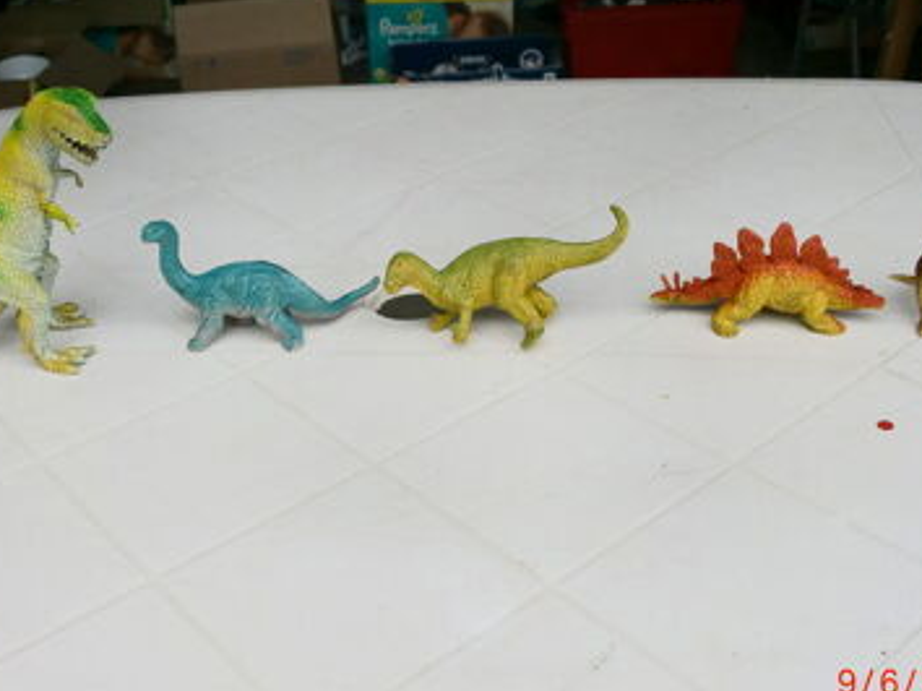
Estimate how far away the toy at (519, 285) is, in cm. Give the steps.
Edges: (381, 288), (628, 235)
Physical size ~ 17.7 cm
Size in the image = sqrt((628 - 381)**2 + (288 - 235)**2) = 253 px
Focal length ~ 1260 px
Distance = focal length * physical size / size in the image = 1260 * 17.7 / 253 = 88.2 cm
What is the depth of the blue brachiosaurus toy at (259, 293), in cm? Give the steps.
Edges: (140, 231), (371, 293)
Physical size ~ 17.0 cm
Size in the image = sqrt((371 - 140)**2 + (293 - 231)**2) = 239 px
Distance = focal length * physical size / size in the image = 1260 * 17.0 / 239 = 89.6 cm
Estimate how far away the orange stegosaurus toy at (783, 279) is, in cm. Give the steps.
Edges: (652, 299), (882, 296)
Physical size ~ 16.0 cm
Size in the image = sqrt((882 - 652)**2 + (299 - 296)**2) = 230 px
Distance = focal length * physical size / size in the image = 1260 * 16.0 / 230 = 87.7 cm
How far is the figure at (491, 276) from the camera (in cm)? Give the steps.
Edges: (382, 292), (627, 237)
Physical size ~ 17.6 cm
Size in the image = sqrt((627 - 382)**2 + (292 - 237)**2) = 251 px
Distance = focal length * physical size / size in the image = 1260 * 17.6 / 251 = 88.4 cm
